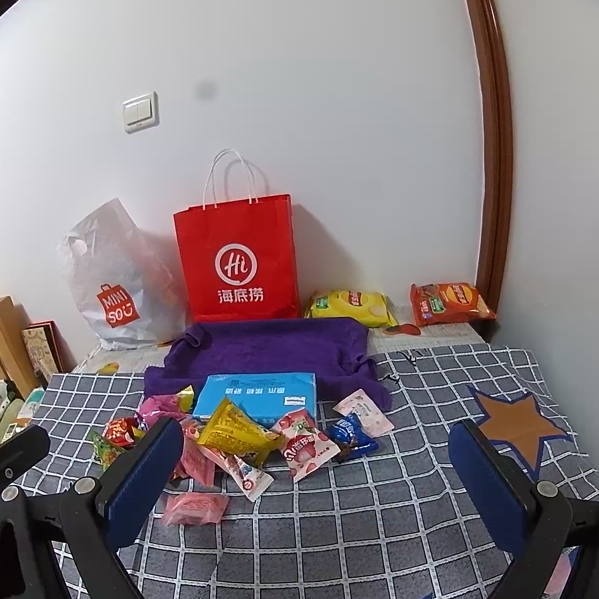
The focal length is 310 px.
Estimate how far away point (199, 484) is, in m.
0.324
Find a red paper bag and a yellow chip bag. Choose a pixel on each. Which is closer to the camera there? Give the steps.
Red paper bag: pixel (238, 256), depth ≈ 57.3 cm
Yellow chip bag: pixel (365, 307), depth ≈ 65.5 cm
Depths: 57.3 < 65.5
Answer: red paper bag
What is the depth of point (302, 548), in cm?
25.6
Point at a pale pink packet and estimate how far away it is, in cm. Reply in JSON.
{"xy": [359, 402], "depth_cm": 41.9}
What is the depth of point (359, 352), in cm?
50.0
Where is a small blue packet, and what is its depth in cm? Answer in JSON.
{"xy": [348, 434], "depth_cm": 36.8}
